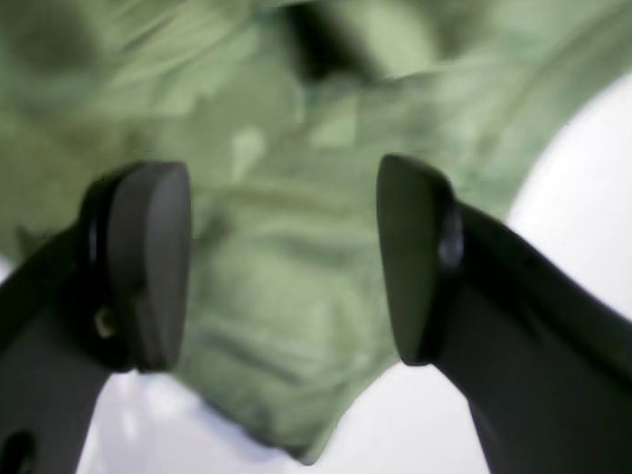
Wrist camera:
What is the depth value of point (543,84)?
223mm.
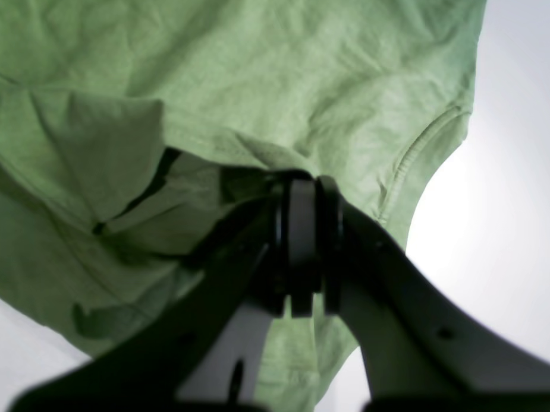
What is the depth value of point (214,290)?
69mm.
